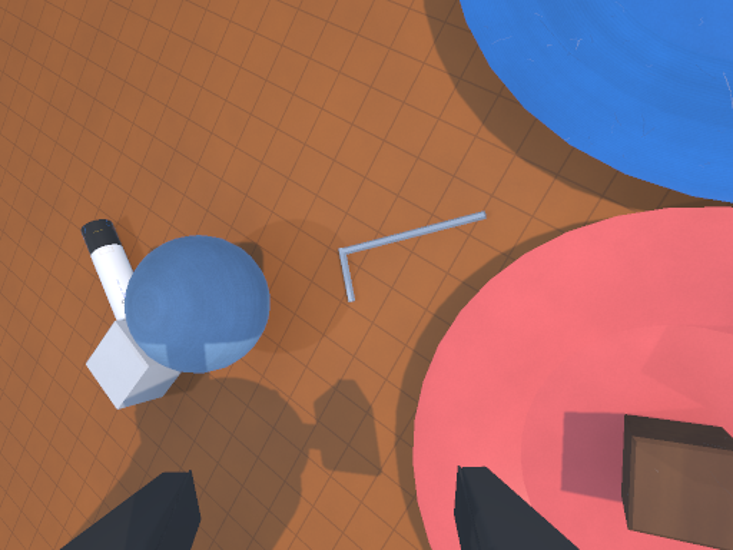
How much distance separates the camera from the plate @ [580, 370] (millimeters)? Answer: 200 mm.
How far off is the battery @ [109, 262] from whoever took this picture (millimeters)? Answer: 291 mm.
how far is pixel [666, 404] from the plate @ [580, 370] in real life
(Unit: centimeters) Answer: 3.2 cm.
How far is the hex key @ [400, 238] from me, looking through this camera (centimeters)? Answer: 23.2 cm.
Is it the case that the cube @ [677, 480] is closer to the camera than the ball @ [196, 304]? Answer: Yes.
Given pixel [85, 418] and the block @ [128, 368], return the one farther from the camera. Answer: Pixel [85, 418].
